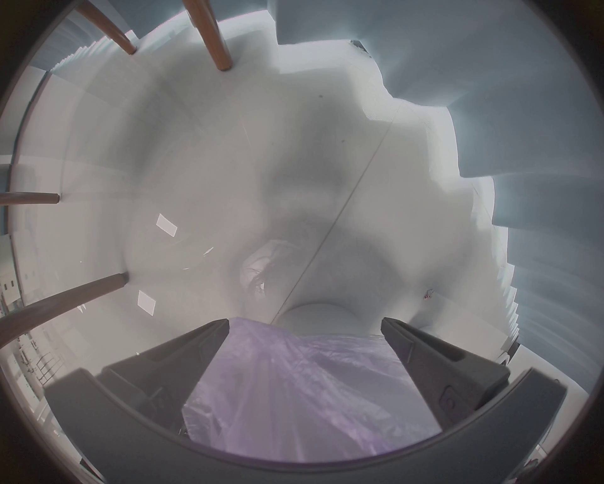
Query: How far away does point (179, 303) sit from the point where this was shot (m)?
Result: 0.229
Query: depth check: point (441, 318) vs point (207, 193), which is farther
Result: point (441, 318)
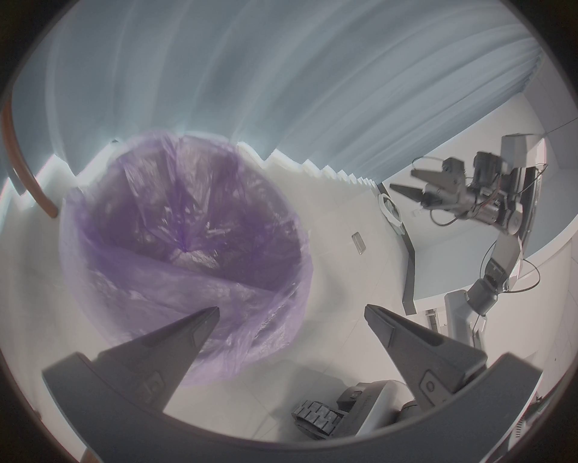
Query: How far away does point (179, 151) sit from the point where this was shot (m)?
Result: 0.130
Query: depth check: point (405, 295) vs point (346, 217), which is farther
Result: point (405, 295)
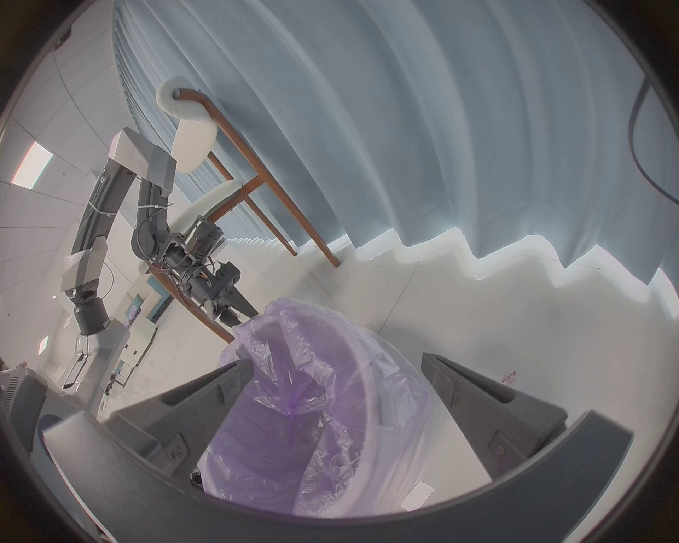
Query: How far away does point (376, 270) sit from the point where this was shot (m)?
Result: 0.515
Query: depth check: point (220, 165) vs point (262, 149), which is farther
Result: point (220, 165)
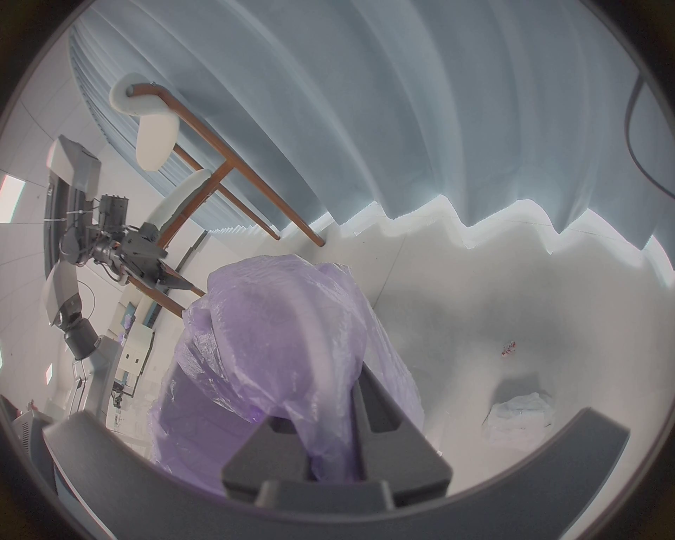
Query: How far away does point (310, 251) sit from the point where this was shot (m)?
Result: 0.584
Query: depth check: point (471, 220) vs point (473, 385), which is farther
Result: point (471, 220)
